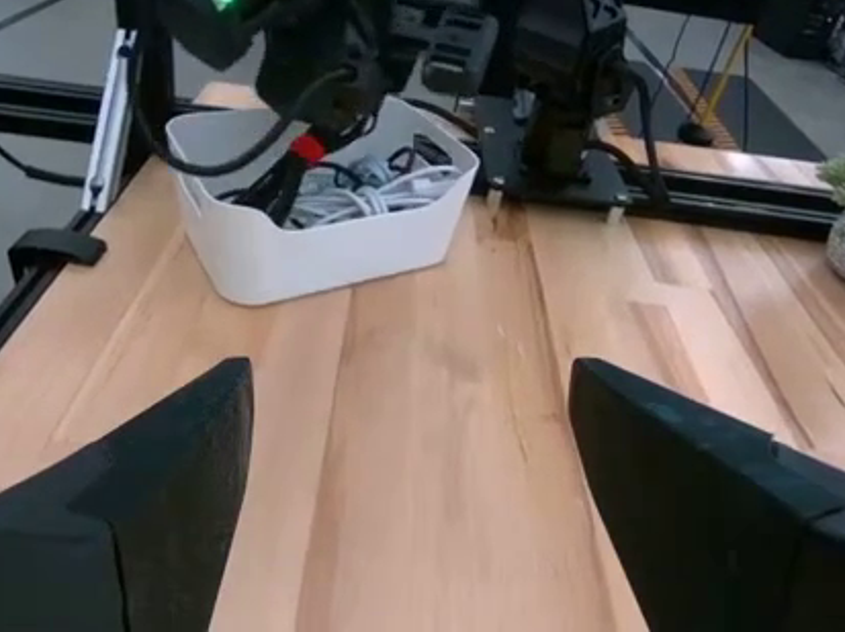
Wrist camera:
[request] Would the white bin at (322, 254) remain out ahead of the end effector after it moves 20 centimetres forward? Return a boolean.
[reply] true
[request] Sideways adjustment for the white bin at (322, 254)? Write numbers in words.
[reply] left by three centimetres
